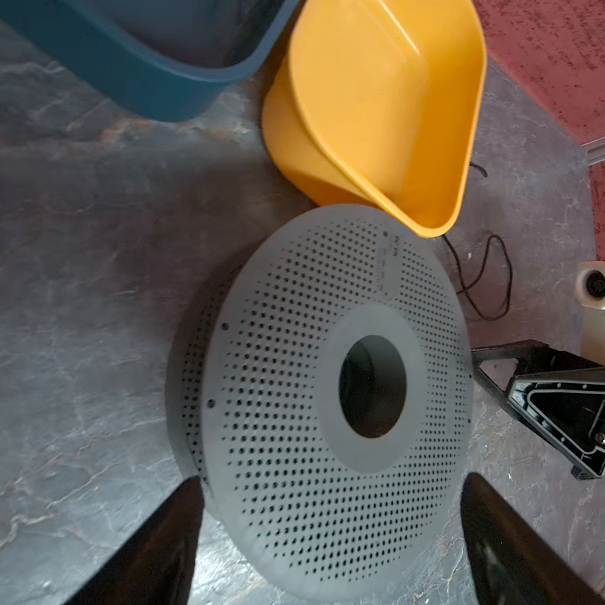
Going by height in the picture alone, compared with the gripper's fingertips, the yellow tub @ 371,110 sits higher.
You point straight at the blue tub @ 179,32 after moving 0.09 meters left and 0.13 meters up.
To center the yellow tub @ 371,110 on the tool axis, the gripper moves 0.04 meters right and 0.09 meters up.
